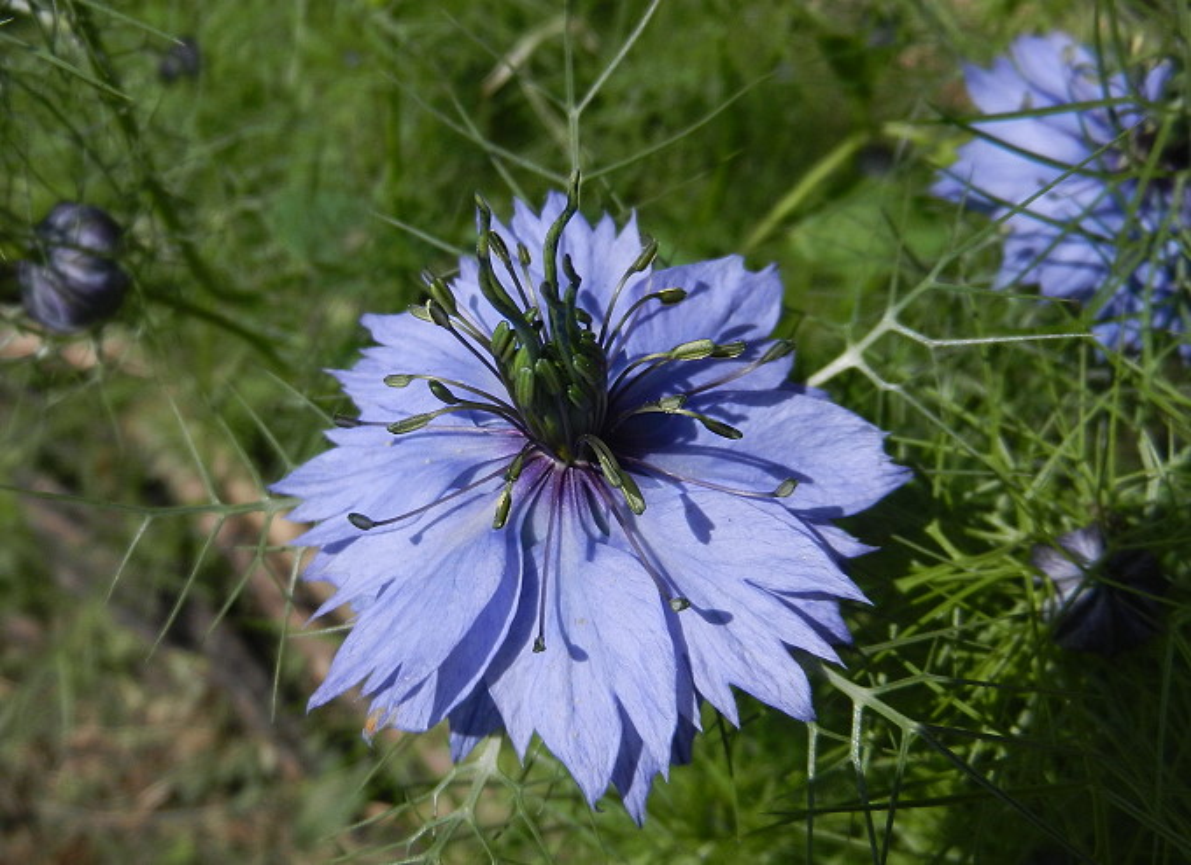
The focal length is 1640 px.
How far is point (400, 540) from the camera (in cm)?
11.8
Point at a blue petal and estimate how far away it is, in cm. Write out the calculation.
Location: (589, 652)
Edge pixels: (578, 480), (592, 799)
Span in pixels = sqrt((592 - 578)**2 + (799 - 480)**2) = 319 px
Physical span ~ 2.2 cm
Depth = focal length * physical span / span in pixels = 1640 * 2.2 / 319 = 11.3 cm
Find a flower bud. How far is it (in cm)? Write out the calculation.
Location: (74, 270)
Edge pixels: (60, 331), (86, 205)
Span in pixels = sqrt((86 - 60)**2 + (331 - 205)**2) = 129 px
Physical span ~ 1.2 cm
Depth = focal length * physical span / span in pixels = 1640 * 1.2 / 129 = 15.3 cm
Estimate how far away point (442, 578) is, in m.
0.116
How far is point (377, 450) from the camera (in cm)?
12.3
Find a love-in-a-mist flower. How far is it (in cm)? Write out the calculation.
Location: (585, 501)
Edge pixels: (312, 701), (790, 359)
Span in pixels = sqrt((790 - 312)**2 + (701 - 359)**2) = 588 px
Physical span ~ 4.2 cm
Depth = focal length * physical span / span in pixels = 1640 * 4.2 / 588 = 11.7 cm
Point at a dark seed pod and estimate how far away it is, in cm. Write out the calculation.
Location: (1100, 592)
Edge pixels: (1035, 547), (1151, 636)
Span in pixels = sqrt((1151 - 1035)**2 + (636 - 547)**2) = 146 px
Physical span ~ 1.2 cm
Depth = focal length * physical span / span in pixels = 1640 * 1.2 / 146 = 13.5 cm
